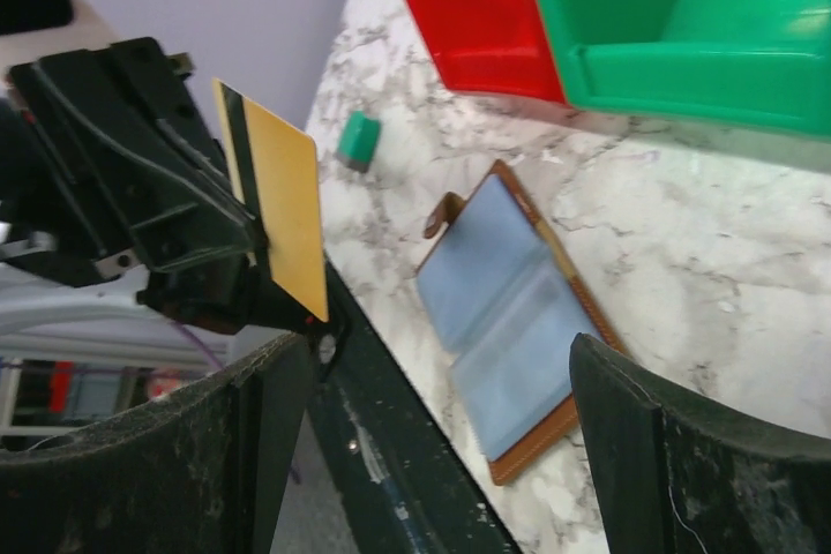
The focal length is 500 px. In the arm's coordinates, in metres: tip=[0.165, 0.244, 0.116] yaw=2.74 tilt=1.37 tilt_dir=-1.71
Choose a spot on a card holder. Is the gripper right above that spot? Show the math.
Card holder: pixel (504, 294)
Where the gripper would land: (643, 379)
Error right in the picture ≈ -0.067 m
Error up in the picture ≈ 0.054 m
Picture right, in the arm's axes = (cos(yaw), sin(yaw)) = (cos(2.74), sin(2.74)) = (-0.920, 0.391)
Picture up, in the arm's axes = (-sin(yaw), cos(yaw)) = (-0.391, -0.920)
Move = error right * picture right + error up * picture up = -0.067 * (-0.920, 0.391) + 0.054 * (-0.391, -0.920) = (0.041, -0.076) m
New position = tip + move = (0.165, 0.244) + (0.041, -0.076) = (0.206, 0.168) m
Distance to move = sqrt(0.041^2 + (-0.076)^2) = 0.086 m
Lined up (within 0.02 m)? 0.086 >= 0.02, so no
